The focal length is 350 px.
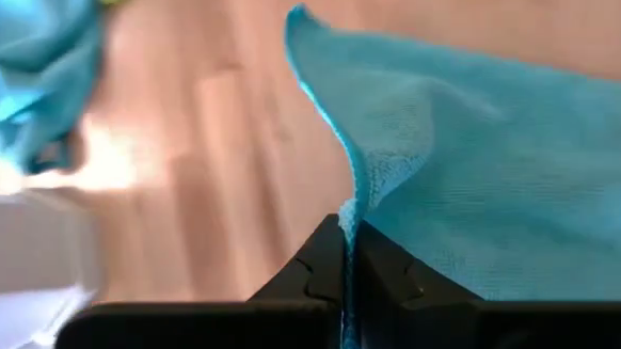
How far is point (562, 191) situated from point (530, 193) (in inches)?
0.54

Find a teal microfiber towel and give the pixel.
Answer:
(484, 179)

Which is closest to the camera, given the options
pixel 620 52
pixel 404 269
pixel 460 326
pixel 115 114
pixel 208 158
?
pixel 460 326

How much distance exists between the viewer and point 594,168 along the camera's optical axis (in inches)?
6.22

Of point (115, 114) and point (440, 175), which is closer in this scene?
point (440, 175)

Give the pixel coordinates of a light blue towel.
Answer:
(31,63)

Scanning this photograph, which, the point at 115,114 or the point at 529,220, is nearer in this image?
the point at 529,220

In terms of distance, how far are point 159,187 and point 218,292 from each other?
9.5 centimetres

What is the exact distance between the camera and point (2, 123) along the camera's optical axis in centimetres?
31.8

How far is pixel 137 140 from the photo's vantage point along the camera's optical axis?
0.932ft

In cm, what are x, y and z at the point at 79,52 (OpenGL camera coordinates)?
(-19.9, 10.5, -29.8)

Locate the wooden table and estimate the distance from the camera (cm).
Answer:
[239,146], 24.6 cm

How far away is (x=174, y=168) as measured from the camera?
0.27 metres

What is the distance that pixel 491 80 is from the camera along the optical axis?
0.574 ft

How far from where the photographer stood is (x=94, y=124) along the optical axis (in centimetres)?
30.4

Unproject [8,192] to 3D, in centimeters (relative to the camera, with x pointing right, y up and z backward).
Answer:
(-30.4, -1.8, -34.9)

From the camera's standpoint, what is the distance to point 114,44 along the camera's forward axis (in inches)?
11.58

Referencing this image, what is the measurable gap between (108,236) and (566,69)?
345mm

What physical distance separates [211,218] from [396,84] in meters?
0.16

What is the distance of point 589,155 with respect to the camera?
0.524 ft
